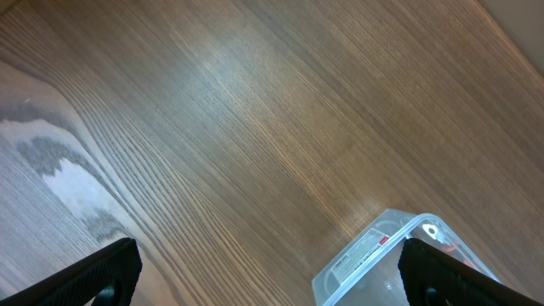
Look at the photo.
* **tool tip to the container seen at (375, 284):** 37.5cm
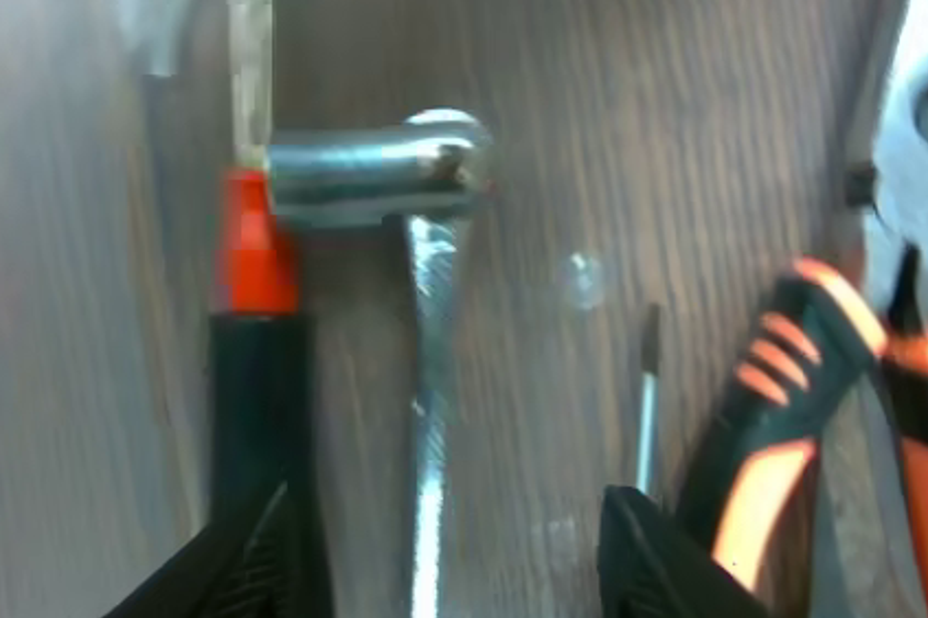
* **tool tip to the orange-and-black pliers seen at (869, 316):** 7.8cm
